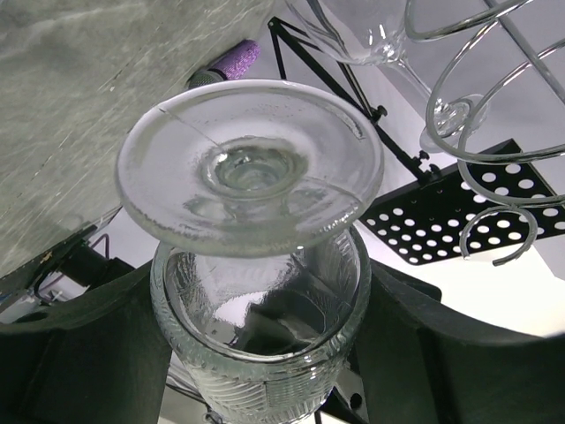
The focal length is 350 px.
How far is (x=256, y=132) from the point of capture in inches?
3.74

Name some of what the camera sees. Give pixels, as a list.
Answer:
- wine glass [252, 177]

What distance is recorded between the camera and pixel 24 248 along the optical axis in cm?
38.0

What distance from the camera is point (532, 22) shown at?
0.52 meters

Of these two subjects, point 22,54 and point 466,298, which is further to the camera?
point 466,298

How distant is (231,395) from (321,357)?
0.099 ft

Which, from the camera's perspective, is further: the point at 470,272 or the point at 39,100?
the point at 470,272

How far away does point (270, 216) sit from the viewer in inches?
3.05

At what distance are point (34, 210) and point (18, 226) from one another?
0.063 ft

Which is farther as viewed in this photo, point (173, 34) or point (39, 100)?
point (173, 34)

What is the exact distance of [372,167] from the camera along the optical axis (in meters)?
0.09

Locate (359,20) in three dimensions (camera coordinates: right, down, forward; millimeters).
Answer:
(59, -147, 260)

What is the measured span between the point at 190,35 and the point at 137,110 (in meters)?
0.10

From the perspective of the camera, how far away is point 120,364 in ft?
0.29

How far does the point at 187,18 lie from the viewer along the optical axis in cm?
28.9

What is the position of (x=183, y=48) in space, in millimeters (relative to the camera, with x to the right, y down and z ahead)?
(-98, -165, 342)

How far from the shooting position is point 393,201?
0.80 metres
